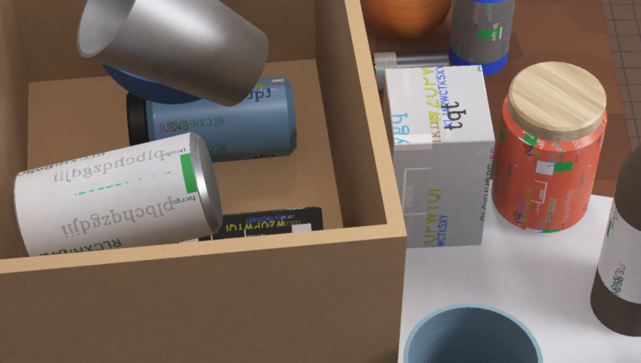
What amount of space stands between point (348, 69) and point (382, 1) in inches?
9.97

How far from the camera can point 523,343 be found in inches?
36.59

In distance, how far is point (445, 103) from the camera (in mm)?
1042

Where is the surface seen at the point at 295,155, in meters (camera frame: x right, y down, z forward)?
(-0.020, -0.021, 1.164)

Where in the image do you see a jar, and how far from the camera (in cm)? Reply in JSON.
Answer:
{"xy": [223, 125], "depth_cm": 111.4}

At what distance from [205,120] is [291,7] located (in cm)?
13.7

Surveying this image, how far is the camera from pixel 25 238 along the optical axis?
2.950ft

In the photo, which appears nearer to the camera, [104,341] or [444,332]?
[104,341]

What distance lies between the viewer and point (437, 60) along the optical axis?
47.08 inches

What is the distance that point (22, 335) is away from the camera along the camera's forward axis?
86.0cm

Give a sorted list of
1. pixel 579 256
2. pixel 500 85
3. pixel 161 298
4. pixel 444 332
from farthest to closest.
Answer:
pixel 500 85, pixel 579 256, pixel 444 332, pixel 161 298

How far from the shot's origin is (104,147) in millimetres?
1170

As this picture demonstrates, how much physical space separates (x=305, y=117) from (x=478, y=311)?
12.19 inches

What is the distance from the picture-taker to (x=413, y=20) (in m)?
1.215

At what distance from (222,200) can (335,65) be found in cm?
15.0

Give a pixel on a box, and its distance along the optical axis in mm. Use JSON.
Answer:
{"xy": [440, 151], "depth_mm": 1025}

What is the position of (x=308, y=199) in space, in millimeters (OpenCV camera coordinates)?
(-9, 14, 1134)

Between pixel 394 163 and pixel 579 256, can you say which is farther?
pixel 579 256

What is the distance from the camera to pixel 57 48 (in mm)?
1192
